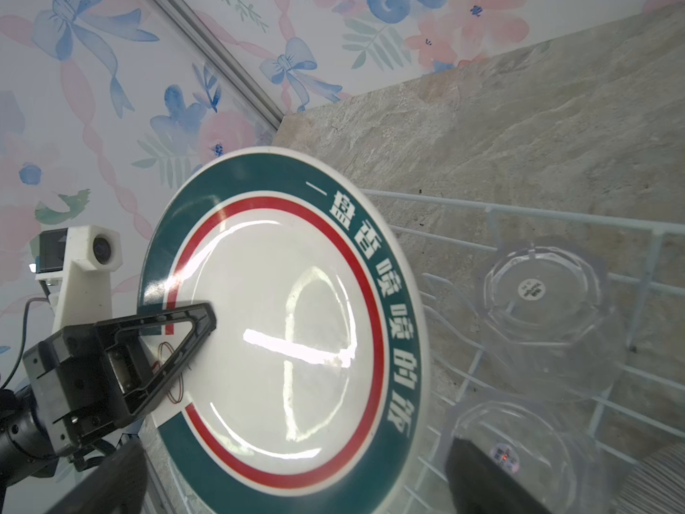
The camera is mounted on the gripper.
Input: Robot self-check: advance 4 cm in gripper direction; still short of the plate @ [288, 432]?
a: Yes b: No
Output: a
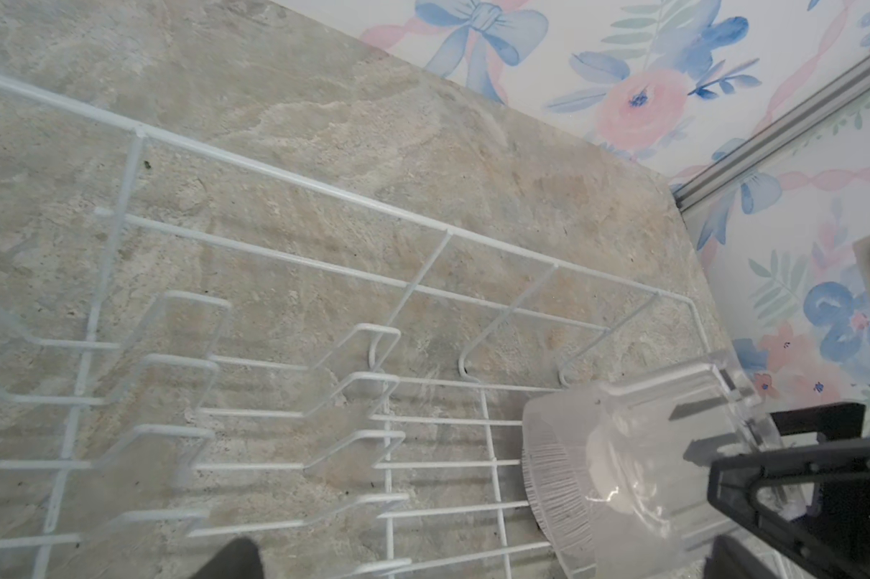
Input: Robot self-check: advance 7 cm in gripper direction; still short of the dish rack @ [238, 384]?
a: Yes b: No
Output: a
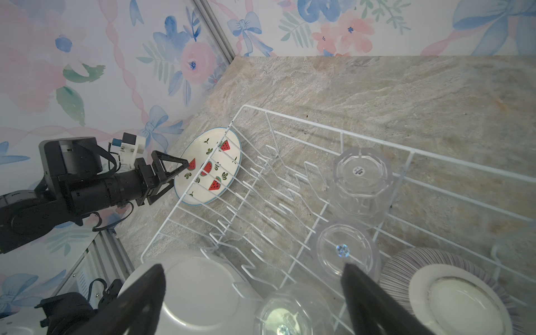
Input: Robot self-check: advance 7 cm in gripper direction; still short of the dish rack @ [462, 206]?
a: No b: Yes
Output: b
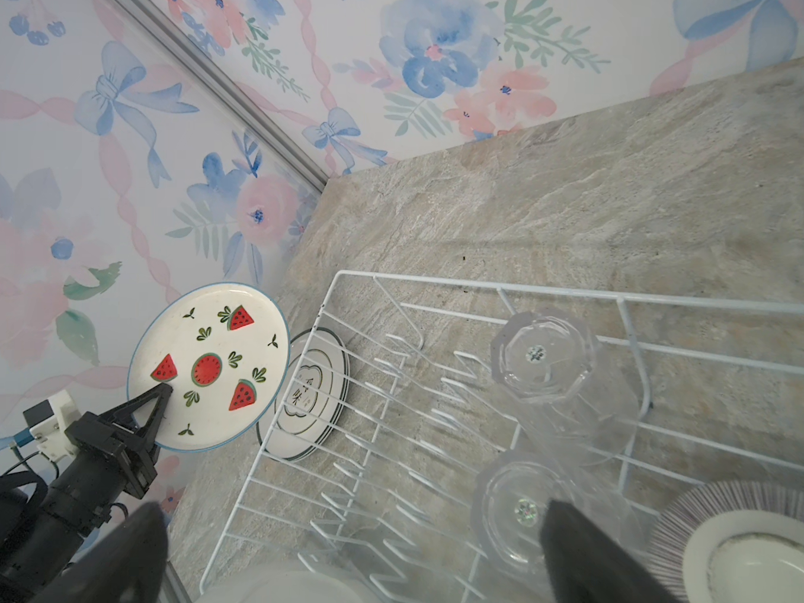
Input: Robot self-check: advance 31 cm in gripper direction; still short of the dish rack @ [782, 391]?
a: Yes b: No
Output: b
